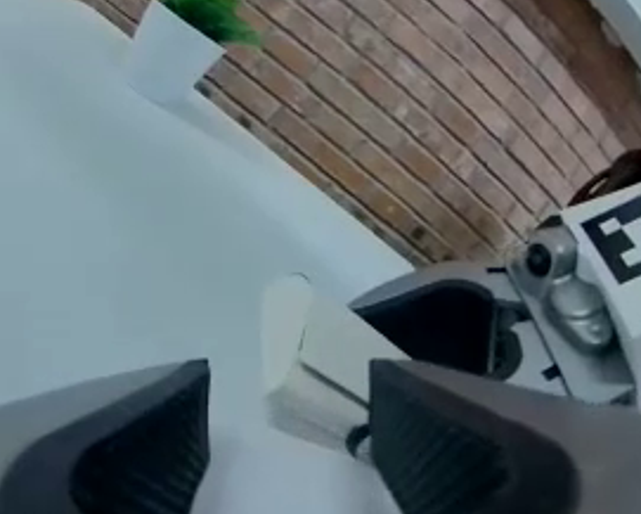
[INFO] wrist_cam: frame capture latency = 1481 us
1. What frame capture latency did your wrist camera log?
The logged frame capture latency was 1481 us.
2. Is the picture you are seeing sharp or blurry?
Somewhat blurry
3. How far do you reckon the spot at pixel (105,280) is from the small potted plant at (185,31)? No need to be exact. Answer in a sentence.
The distance is about 30cm.
4. Are the camera and the small potted plant at (185,31) less than 20cm apart? Return a boolean.
false
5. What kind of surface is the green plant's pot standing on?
A smooth white tabletop
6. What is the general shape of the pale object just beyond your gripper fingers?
Boxy, like a block
